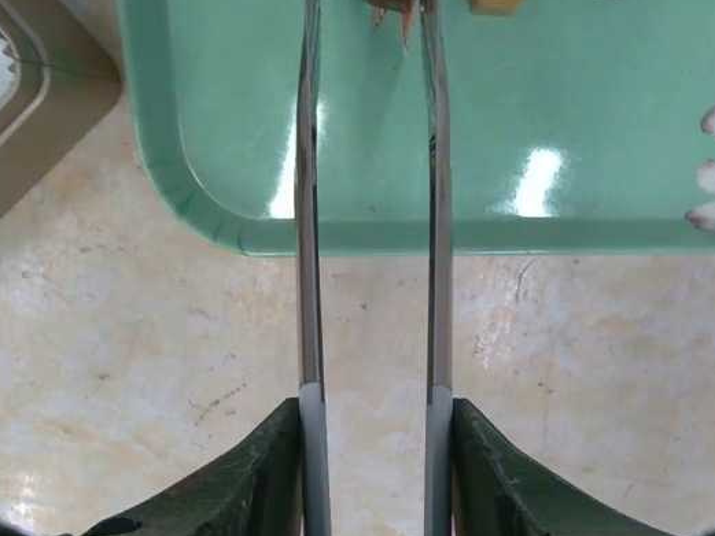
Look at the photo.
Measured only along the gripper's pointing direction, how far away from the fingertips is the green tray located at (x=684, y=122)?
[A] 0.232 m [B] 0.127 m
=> B
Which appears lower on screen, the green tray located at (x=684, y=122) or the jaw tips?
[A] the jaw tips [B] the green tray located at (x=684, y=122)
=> A
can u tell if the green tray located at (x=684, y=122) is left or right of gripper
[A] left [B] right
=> B
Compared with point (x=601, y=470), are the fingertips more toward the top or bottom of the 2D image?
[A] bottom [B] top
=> B
